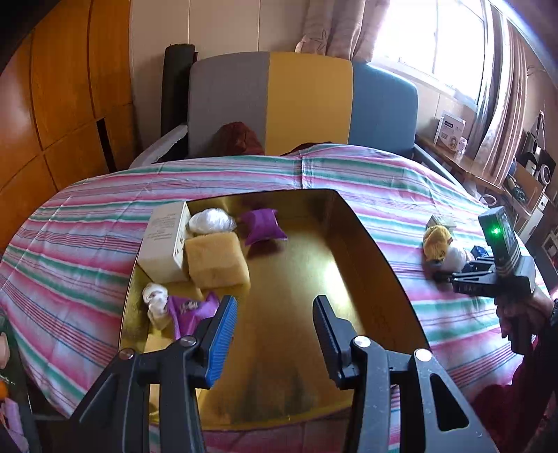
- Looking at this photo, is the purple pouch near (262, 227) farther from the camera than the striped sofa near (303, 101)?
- no
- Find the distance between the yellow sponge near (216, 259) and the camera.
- 22.5 centimetres
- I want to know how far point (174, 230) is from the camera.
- 23.3 centimetres
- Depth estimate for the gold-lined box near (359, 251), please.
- 26.1 centimetres
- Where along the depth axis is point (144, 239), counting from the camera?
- 22.5 centimetres
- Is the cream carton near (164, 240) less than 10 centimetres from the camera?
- no
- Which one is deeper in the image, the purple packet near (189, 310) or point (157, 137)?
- point (157, 137)
